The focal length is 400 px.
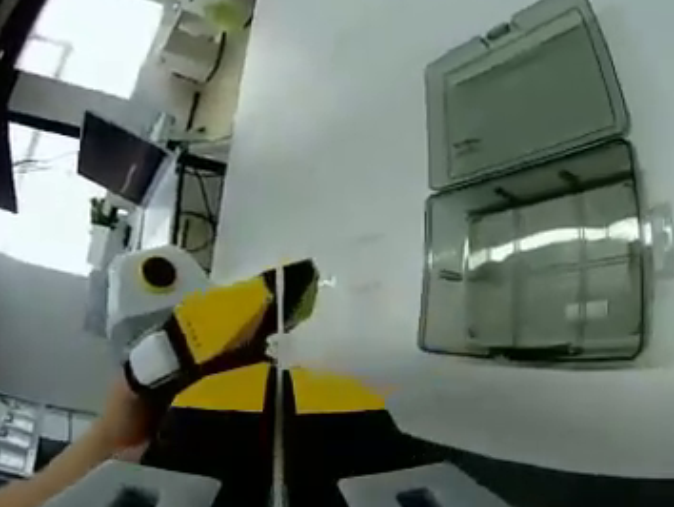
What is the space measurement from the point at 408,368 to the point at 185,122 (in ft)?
14.904

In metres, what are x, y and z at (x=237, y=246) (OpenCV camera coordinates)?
(-0.185, -0.011, 0.731)

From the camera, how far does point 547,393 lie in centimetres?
23.7

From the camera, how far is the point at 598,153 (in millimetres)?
198

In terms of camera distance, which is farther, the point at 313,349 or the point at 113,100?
the point at 113,100

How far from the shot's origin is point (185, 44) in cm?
393.9

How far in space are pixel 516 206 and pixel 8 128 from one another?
89.5 centimetres

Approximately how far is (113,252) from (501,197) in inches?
103.26

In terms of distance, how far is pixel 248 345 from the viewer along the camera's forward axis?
0.167m

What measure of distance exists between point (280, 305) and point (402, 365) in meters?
0.233

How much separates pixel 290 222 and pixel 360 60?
249 mm

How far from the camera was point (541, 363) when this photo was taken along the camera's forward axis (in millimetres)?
247

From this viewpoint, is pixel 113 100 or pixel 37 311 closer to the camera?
pixel 37 311

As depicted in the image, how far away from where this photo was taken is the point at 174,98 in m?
4.159

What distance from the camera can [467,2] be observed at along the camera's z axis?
0.334m

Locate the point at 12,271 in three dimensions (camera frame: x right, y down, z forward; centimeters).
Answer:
(-278.0, 28.6, 266.3)

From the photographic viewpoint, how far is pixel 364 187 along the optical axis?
0.445 m

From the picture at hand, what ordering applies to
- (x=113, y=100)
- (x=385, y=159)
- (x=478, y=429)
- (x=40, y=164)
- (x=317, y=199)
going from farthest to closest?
(x=113, y=100)
(x=40, y=164)
(x=317, y=199)
(x=385, y=159)
(x=478, y=429)

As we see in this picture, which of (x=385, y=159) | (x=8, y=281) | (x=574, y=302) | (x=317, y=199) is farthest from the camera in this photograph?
(x=8, y=281)

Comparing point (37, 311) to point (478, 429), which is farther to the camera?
point (37, 311)

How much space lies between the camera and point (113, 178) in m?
0.956

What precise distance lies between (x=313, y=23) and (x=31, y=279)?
3.438 meters

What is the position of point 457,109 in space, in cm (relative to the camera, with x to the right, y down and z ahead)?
(10.4, -11.4, 30.7)
